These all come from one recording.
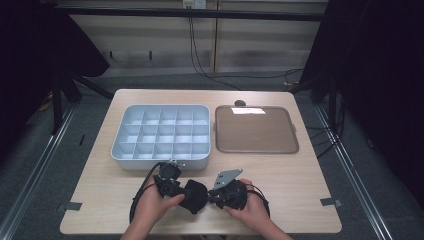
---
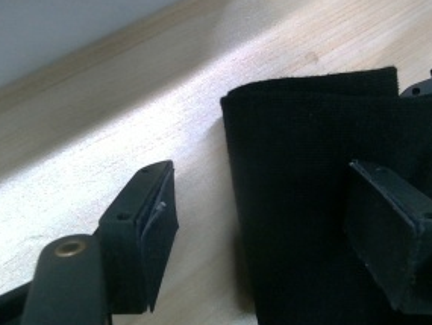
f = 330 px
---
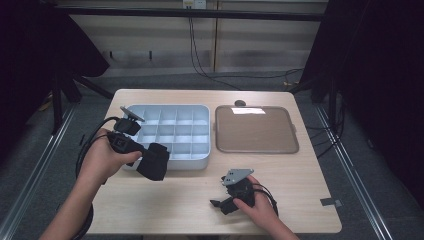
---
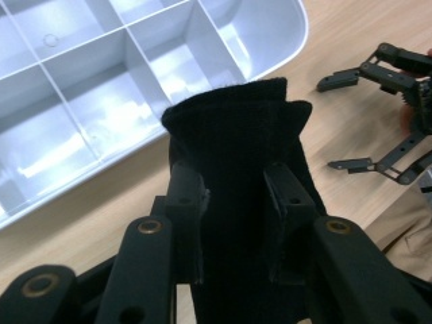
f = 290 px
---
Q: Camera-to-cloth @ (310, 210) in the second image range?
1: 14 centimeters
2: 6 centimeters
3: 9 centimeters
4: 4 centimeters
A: 3
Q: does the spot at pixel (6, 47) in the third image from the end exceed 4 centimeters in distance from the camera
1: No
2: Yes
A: 2
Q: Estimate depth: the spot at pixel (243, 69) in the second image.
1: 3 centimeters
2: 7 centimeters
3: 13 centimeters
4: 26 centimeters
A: 3
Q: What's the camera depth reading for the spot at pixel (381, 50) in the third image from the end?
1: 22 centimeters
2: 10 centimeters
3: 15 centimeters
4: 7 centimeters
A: 3
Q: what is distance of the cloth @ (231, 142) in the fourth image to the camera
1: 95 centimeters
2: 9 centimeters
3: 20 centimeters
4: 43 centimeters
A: 2
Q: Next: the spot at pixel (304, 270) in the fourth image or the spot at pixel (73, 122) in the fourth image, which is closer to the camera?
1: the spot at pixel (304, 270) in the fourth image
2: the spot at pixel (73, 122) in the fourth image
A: 1
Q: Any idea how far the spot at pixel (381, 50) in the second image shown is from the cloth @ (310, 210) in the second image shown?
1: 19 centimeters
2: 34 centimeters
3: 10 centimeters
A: 3
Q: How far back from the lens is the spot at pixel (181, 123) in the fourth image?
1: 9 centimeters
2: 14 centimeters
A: 1
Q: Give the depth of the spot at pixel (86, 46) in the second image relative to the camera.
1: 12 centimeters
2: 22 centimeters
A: 1
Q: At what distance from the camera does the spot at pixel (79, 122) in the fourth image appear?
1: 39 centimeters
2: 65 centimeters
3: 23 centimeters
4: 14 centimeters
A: 3
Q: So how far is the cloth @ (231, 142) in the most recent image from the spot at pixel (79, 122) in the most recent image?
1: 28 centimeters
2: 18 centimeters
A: 2
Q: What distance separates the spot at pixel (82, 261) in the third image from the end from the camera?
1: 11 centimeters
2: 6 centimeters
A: 2
